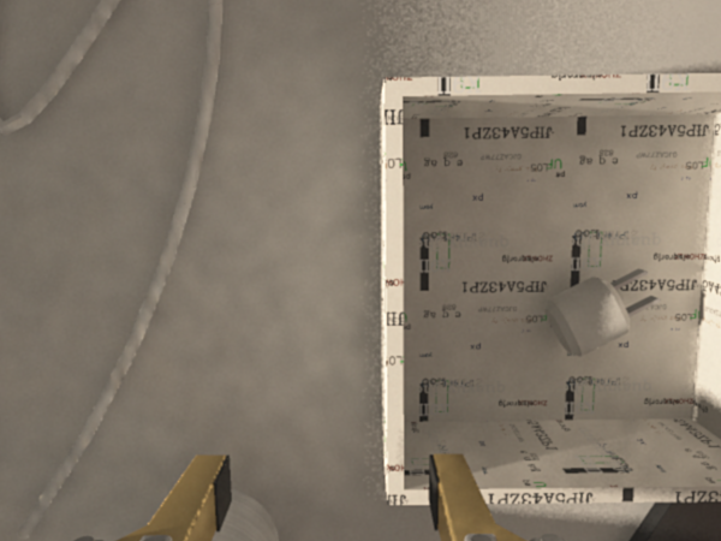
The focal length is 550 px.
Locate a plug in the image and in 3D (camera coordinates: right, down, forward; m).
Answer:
[593, 313], at (0.091, 0.017, 0.213)

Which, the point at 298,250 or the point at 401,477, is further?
the point at 298,250

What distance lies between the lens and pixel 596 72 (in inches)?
8.77

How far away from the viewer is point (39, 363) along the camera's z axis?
243mm

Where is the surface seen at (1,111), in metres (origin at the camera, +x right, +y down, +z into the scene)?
(-0.148, -0.066, 0.227)

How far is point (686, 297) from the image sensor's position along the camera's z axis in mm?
233

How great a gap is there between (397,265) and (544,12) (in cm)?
12.7

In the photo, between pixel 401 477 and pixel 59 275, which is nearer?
pixel 401 477

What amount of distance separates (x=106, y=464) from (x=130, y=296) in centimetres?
7.9

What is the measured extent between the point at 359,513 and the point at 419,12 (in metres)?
0.220

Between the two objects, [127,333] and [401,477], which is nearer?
[401,477]

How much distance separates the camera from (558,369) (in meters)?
0.238

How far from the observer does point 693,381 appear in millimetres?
238

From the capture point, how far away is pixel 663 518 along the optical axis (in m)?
0.243

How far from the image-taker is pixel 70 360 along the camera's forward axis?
0.795 ft

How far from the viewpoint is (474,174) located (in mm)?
226

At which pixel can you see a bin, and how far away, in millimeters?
(537, 231), 229 millimeters

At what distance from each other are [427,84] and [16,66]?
0.173 metres

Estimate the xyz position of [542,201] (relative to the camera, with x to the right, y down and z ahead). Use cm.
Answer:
(7.6, -2.9, 22.7)
